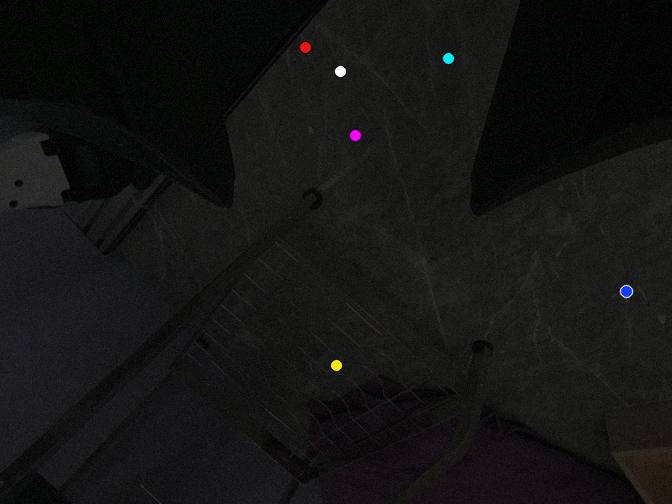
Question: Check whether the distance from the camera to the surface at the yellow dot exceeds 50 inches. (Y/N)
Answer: N

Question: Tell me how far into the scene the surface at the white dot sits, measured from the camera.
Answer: Approx. 15.2 inches

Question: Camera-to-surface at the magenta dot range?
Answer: Approx. 16.2 inches

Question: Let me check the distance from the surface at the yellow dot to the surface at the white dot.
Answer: Approx. 15.3 inches

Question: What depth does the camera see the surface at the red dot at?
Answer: Approx. 15.3 inches

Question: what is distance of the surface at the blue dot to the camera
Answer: Approx. 14.8 inches

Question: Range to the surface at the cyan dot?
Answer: Approx. 13.6 inches

